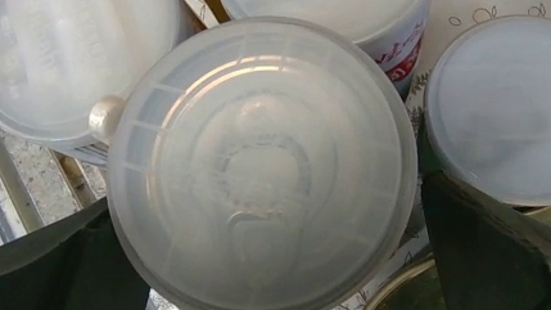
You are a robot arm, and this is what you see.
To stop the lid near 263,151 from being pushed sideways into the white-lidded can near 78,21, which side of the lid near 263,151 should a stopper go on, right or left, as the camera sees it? Left
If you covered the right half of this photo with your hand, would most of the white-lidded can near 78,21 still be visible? Yes
